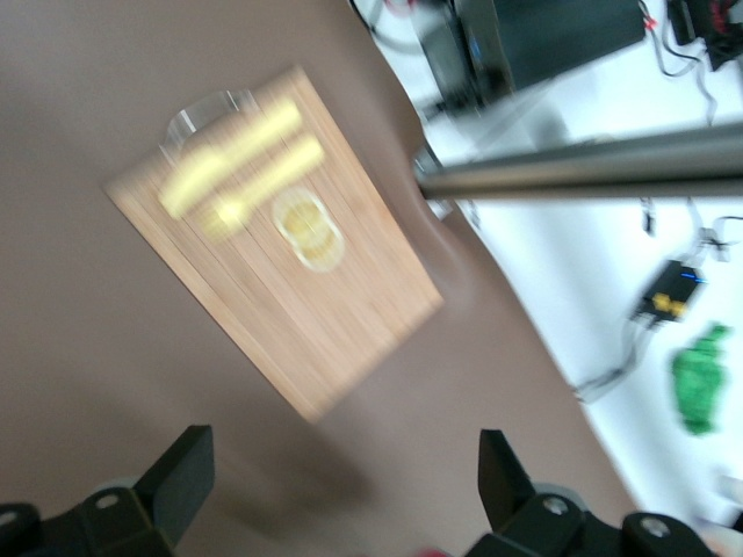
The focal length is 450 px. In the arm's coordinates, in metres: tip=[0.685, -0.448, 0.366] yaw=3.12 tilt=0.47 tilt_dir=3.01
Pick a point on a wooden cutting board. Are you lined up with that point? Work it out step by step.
Wooden cutting board: pixel (314, 330)
Spot straight below the gripper: (214, 303)
Error right in the image ≈ 0.110 m
Error up in the image ≈ -0.043 m
Image right, in the arm's axes = (cos(yaw), sin(yaw)) = (cos(3.12), sin(3.12)) = (-1.000, 0.022)
Image up, in the arm's axes = (-sin(yaw), cos(yaw)) = (-0.022, -1.000)
Move = error right * image right + error up * image up = 0.110 * (-1.000, 0.022) + (-0.043) * (-0.022, -1.000) = (-0.109, 0.045) m
Goal = tip + move = (0.685, -0.448) + (-0.109, 0.045) = (0.576, -0.403) m
Length of the move = sqrt((-0.109)^2 + 0.045^2) = 0.118 m
Lined up (within 0.02 m)? 0.118 >= 0.02, so no
